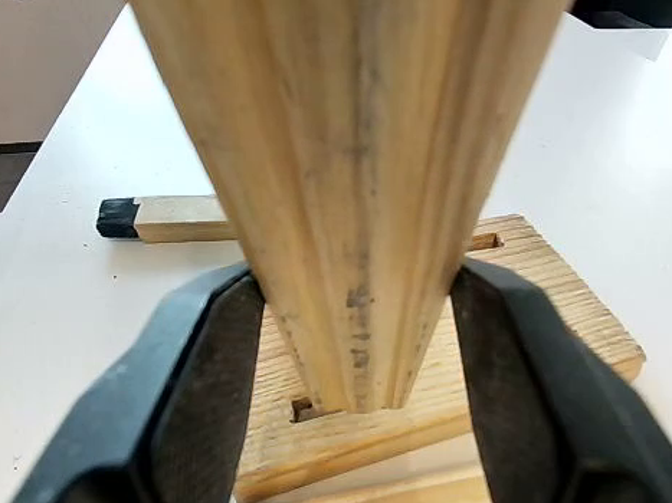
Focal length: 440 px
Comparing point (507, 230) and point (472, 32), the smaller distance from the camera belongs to point (472, 32).
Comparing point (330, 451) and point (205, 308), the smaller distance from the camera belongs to point (205, 308).
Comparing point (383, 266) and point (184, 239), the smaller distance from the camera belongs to point (383, 266).
